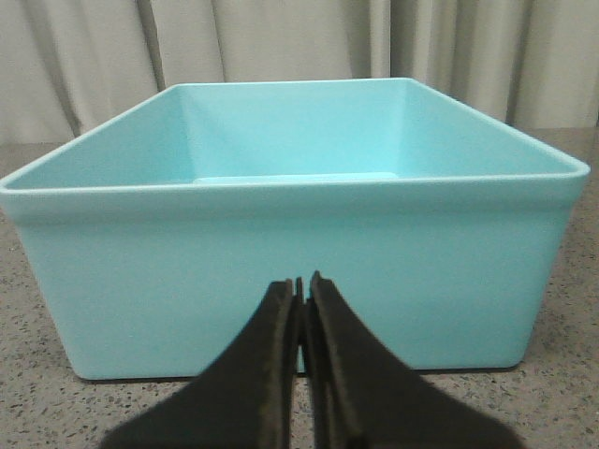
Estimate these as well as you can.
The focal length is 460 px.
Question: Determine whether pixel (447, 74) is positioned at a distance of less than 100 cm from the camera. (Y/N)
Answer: Y.

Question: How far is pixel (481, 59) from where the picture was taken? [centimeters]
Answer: Approximately 65.8 cm.

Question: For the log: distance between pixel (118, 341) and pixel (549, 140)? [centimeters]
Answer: Approximately 59.7 cm.

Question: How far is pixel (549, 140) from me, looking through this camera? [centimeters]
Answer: Approximately 61.5 cm.

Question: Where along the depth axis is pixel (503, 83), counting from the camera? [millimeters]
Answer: Approximately 663 mm.

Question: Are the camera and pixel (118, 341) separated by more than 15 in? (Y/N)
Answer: N.

